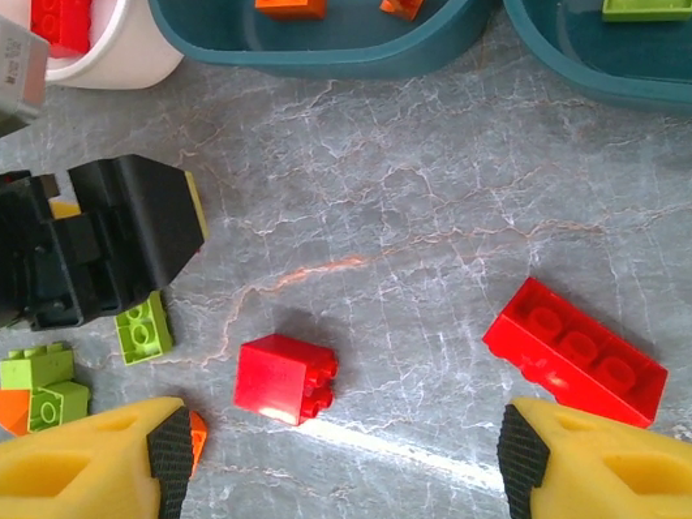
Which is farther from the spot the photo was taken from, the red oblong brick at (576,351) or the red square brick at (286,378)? the red square brick
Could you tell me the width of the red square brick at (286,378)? 0.050m
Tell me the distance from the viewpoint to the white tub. 0.259m
